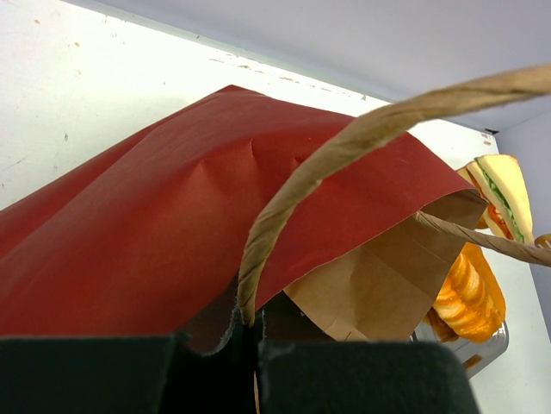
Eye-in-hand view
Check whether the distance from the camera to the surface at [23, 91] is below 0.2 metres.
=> No
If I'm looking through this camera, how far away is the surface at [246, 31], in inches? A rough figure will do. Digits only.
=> 18
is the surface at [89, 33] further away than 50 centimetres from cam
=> No
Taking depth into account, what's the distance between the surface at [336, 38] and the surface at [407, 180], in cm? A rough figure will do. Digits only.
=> 42
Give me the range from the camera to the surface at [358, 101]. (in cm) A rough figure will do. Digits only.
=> 58
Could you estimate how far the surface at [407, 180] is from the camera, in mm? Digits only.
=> 145
